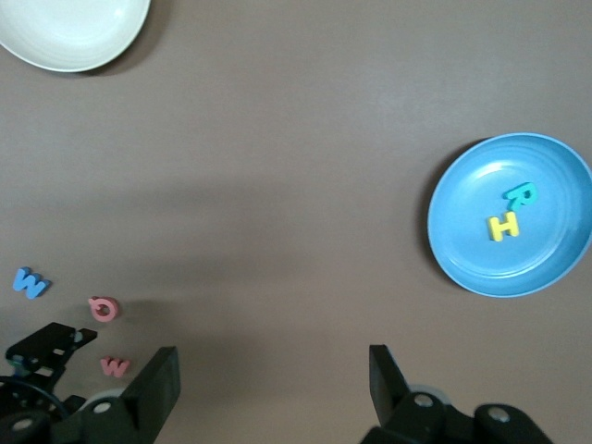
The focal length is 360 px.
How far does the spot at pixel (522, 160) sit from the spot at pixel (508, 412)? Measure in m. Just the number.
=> 0.403
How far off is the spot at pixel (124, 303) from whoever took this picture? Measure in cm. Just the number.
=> 47.4
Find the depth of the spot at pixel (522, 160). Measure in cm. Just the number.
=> 41.9
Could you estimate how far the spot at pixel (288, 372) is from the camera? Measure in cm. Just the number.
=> 49.0
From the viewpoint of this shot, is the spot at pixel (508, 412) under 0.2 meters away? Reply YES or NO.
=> YES
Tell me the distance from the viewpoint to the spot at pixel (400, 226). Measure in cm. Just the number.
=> 44.6
